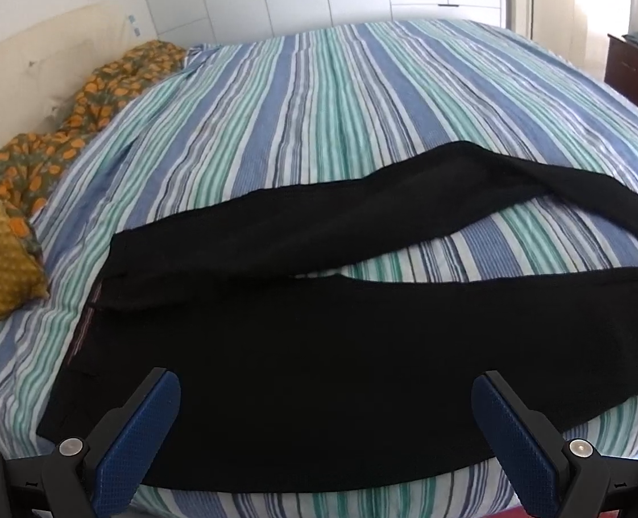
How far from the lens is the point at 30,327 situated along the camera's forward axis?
0.388 m

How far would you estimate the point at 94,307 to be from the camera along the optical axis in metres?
0.401

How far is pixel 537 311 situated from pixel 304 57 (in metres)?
1.085

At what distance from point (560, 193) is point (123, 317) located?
61.2 cm

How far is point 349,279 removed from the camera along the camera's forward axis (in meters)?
0.371

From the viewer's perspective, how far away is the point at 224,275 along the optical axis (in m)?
0.390

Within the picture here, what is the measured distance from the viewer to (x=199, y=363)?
322 millimetres

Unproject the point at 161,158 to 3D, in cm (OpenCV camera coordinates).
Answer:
(-32.0, -20.5, 65.1)

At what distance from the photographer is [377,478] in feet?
0.736

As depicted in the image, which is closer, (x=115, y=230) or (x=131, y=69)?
(x=115, y=230)

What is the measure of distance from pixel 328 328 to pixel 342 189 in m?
0.230

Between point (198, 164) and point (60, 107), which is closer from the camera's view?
point (198, 164)

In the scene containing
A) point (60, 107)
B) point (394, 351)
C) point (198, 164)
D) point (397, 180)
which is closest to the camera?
point (394, 351)

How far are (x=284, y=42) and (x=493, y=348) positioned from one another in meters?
1.446

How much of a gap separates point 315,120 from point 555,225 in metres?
0.482

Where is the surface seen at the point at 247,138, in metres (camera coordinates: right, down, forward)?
(-0.139, -0.234, 0.652)

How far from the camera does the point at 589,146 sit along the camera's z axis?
0.492 metres

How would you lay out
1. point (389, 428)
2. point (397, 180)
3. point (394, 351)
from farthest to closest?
point (397, 180)
point (394, 351)
point (389, 428)

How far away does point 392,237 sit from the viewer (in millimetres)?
404

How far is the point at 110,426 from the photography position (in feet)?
0.238

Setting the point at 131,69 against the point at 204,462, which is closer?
the point at 204,462

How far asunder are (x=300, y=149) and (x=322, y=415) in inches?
17.84

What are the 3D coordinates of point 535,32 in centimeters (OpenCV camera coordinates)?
(170.2, -183.1, 199.6)
